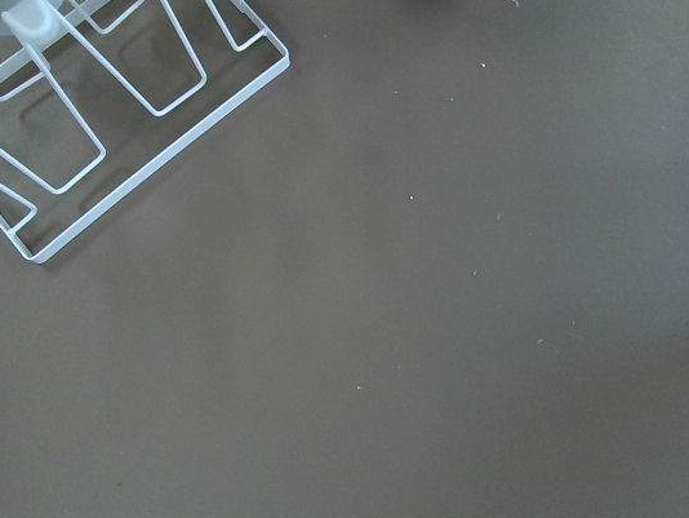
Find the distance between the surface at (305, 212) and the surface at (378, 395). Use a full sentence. The surface at (378, 395) lies at a distance from the surface at (305, 212) of about 13.1 cm.
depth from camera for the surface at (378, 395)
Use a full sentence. From the viewpoint of this photo, the surface at (378, 395) is 38.8 cm away.
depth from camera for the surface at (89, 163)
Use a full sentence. As far as I can tell, the surface at (89, 163) is 41.2 cm from the camera.
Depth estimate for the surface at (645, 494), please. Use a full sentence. As far as I can tell, the surface at (645, 494) is 38.1 cm from the camera.
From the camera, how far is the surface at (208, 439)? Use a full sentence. The surface at (208, 439) has a depth from the camera of 38.1 cm.
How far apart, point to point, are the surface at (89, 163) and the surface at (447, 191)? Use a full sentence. The estimated distance from the surface at (447, 191) to the surface at (89, 163) is 24.8 cm.
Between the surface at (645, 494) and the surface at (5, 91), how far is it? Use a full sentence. Measured in 3D, the distance from the surface at (5, 91) to the surface at (645, 494) is 50.8 cm.
